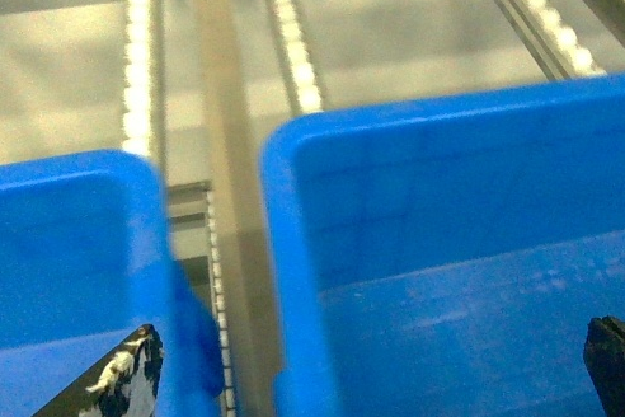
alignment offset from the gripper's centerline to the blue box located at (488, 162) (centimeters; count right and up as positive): [7.5, -4.1]
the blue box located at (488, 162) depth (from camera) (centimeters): 28.0
